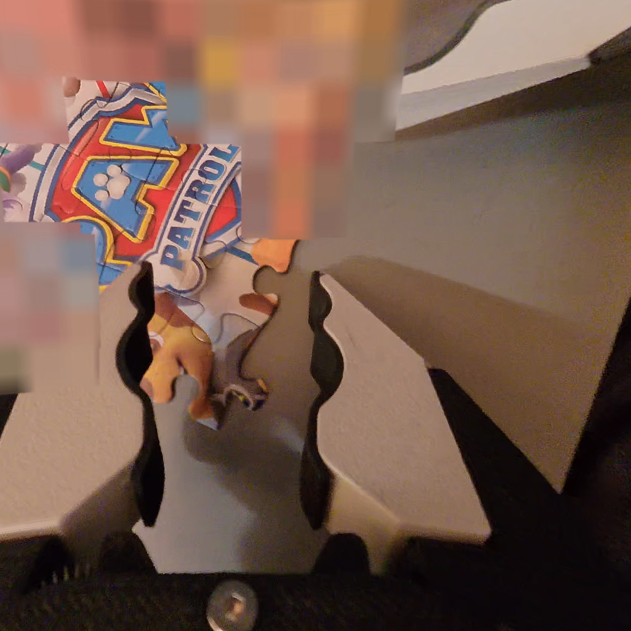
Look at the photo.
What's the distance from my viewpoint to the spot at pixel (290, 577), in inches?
Roughly 2.1 in.
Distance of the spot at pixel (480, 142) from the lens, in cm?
Roughly 17.6 cm.
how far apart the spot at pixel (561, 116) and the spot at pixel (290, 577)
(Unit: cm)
Roughly 18.9 cm.
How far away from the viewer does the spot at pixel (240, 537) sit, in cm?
Roughly 13.8 cm.
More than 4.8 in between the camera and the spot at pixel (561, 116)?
Yes.
